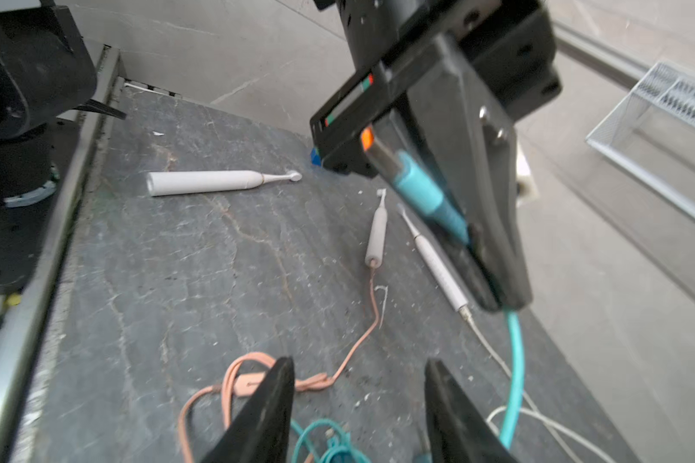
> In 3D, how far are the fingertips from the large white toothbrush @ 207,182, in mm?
About 329mm.
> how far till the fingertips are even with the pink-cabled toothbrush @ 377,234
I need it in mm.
About 327mm.
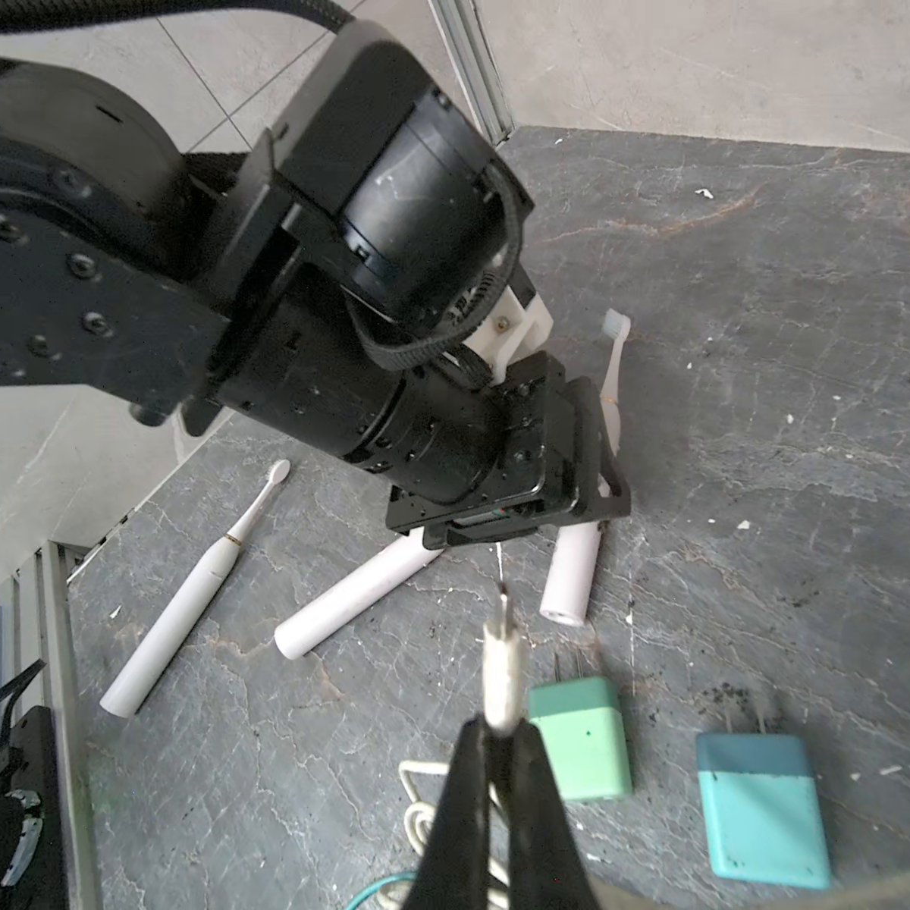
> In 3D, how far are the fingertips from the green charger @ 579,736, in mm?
About 154mm.
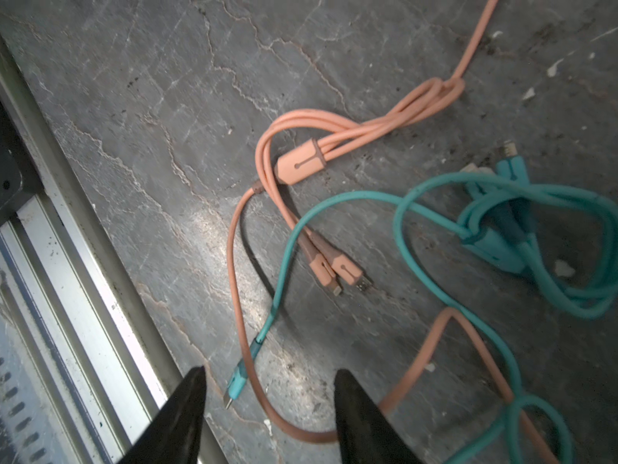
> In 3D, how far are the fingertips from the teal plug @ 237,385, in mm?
About 56mm.
